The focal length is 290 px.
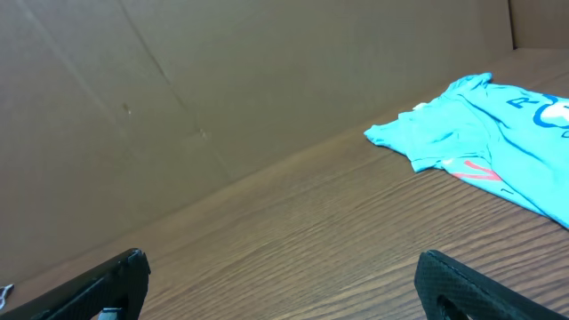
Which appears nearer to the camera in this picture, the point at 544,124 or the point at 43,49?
the point at 544,124

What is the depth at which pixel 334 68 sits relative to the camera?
0.573 m

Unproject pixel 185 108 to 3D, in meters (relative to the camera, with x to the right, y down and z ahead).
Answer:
(-0.193, -0.102, 0.576)

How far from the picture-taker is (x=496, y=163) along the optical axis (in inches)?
13.63

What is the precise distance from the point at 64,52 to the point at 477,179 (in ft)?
2.252

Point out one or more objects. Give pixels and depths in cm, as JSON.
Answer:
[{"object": "t-shirt", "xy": [480, 147], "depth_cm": 38.3}]

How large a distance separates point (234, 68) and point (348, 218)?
0.356m

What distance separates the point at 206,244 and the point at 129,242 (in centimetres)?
25.0

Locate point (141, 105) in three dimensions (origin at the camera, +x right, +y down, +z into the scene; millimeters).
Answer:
(-276, -105, 565)

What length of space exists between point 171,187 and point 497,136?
599 mm

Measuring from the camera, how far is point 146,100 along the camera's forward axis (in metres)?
0.562

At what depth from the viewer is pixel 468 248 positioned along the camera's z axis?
27.4 cm

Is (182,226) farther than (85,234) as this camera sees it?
No

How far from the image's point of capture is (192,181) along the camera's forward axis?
2.094 feet

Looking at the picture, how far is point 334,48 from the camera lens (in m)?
0.559

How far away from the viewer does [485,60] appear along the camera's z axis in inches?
23.35

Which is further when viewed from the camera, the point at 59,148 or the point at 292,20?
the point at 59,148

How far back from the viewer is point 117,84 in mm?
546
